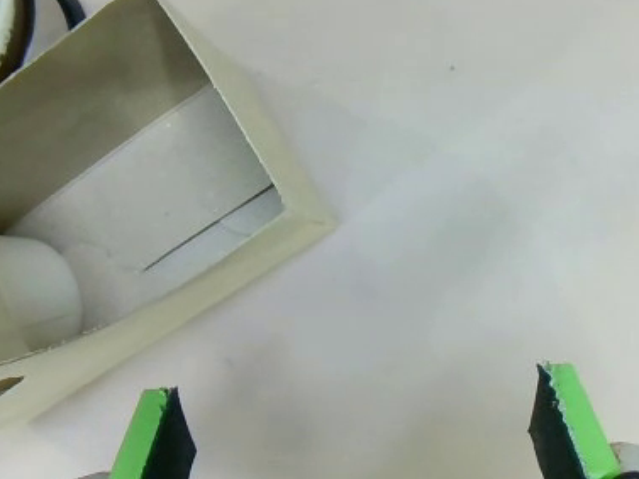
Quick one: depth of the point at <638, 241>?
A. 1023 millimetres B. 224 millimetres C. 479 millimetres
B. 224 millimetres
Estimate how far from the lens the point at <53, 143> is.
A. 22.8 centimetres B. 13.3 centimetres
A. 22.8 centimetres
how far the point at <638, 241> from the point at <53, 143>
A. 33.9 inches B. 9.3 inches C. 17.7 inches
B. 9.3 inches
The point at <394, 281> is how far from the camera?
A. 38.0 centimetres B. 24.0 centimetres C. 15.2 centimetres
B. 24.0 centimetres
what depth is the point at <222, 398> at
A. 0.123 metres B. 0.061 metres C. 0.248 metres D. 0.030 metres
C. 0.248 metres
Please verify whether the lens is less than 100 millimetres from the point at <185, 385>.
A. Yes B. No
B. No
